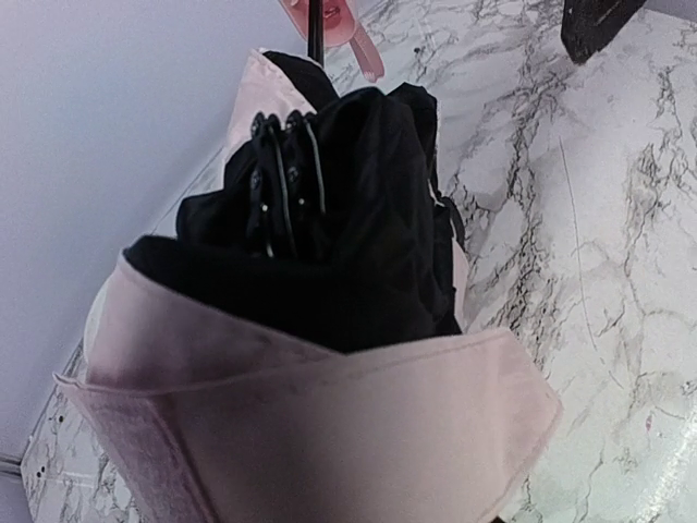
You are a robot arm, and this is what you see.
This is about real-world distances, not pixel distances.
dist pixel (272,25) to pixel (202,84) = 6.0 inches
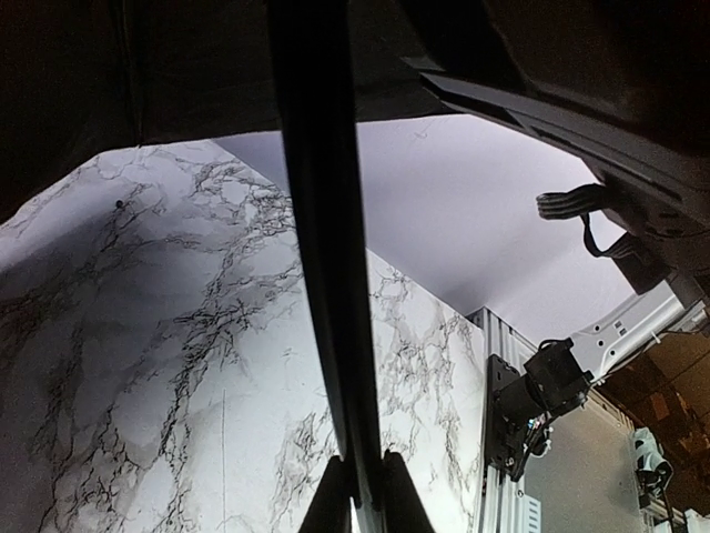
dist pixel (642,365) to pixel (510,478) = 121.3 inches
